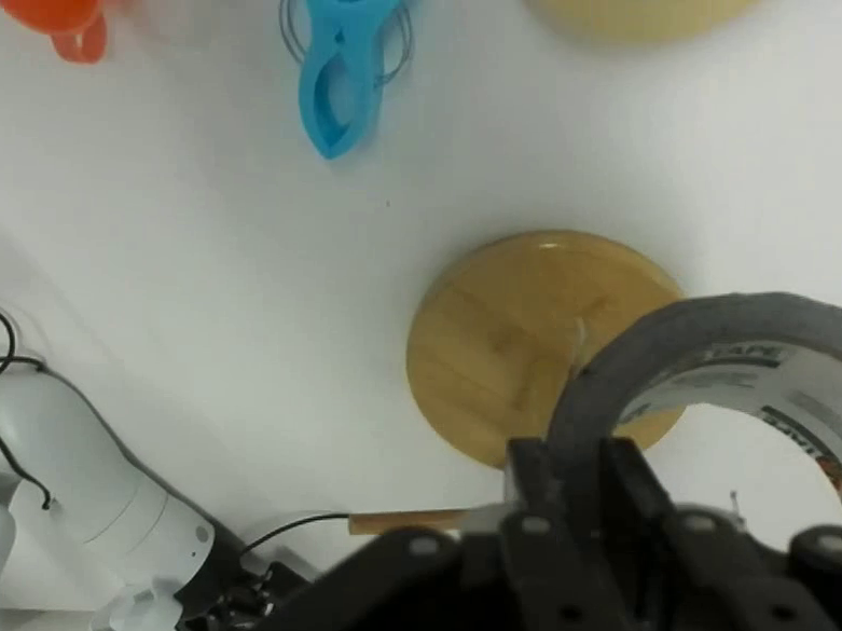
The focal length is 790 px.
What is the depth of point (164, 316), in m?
0.509
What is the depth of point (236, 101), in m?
0.389
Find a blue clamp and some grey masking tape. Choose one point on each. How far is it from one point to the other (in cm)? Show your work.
Blue clamp: at (329, 136), depth ≈ 37.4 cm
Grey masking tape: at (780, 357), depth ≈ 17.5 cm
Difference across the image ≈ 16.7 cm
Depth difference = 37.4 − 17.5 = 19.9 cm
Straight-line distance = √(difference across the image² + depth difference²) = √(16.7² + 19.9²) = 26.0 cm
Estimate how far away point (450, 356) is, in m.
0.454
